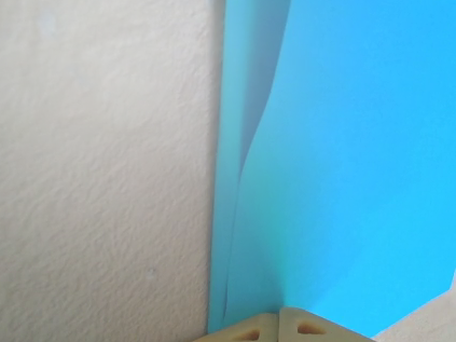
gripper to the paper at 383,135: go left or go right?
right
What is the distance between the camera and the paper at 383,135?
9.2 centimetres
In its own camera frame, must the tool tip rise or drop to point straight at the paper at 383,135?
up
